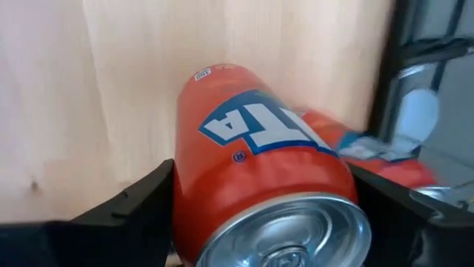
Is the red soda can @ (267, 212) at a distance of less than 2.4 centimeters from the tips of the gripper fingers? No.
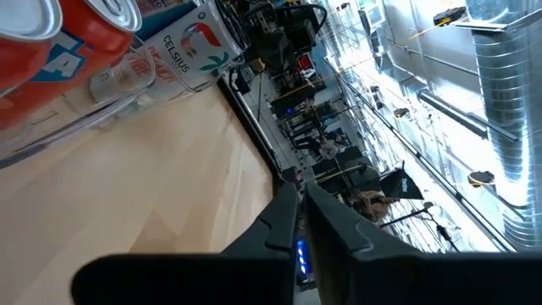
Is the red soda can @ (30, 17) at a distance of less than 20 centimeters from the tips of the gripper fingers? Yes.
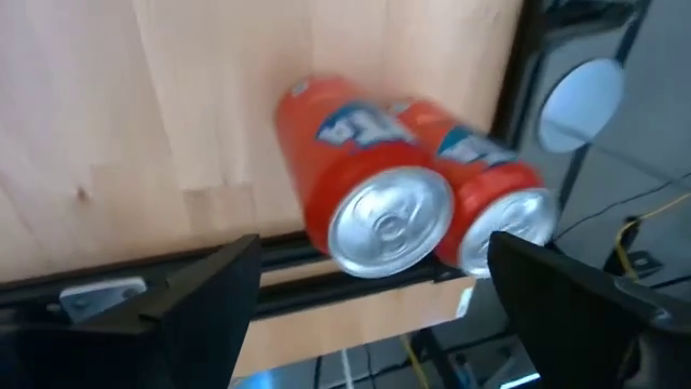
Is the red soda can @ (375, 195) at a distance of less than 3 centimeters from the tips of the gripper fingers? No.
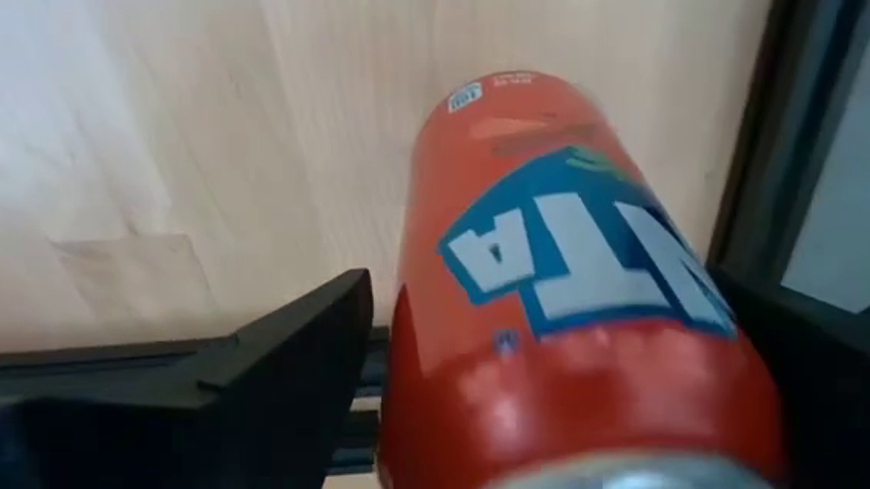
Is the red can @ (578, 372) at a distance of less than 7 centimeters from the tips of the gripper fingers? Yes.
